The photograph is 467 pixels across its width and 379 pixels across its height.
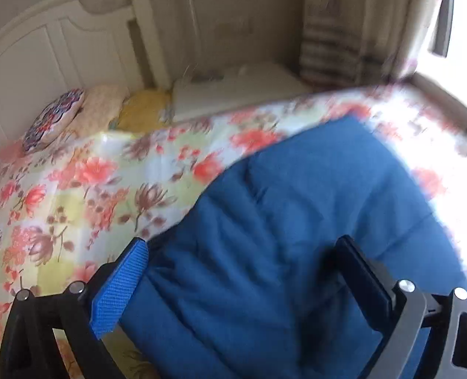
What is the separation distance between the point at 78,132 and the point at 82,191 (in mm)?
488

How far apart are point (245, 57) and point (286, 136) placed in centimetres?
82.9

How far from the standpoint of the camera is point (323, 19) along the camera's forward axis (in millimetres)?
630

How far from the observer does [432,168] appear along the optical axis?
27.6 centimetres

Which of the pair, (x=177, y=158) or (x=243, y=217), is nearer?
(x=243, y=217)

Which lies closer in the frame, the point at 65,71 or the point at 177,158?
the point at 177,158

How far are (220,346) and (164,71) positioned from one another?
3.519ft

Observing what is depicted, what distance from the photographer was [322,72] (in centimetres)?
76.7

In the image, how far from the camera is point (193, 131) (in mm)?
410

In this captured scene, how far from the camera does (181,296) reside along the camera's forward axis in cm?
11.7

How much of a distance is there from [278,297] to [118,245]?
0.778ft

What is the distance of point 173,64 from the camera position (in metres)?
0.93

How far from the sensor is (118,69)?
0.85 metres

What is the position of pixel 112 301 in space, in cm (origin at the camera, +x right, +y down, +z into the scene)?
(-4.9, 4.5, 7.4)

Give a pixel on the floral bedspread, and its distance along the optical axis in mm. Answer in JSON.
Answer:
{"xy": [77, 191], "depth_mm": 317}

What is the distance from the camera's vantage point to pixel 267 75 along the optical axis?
877 millimetres

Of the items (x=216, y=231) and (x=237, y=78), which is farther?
(x=237, y=78)

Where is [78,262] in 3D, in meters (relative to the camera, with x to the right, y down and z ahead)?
(-0.214, 0.104, 0.252)
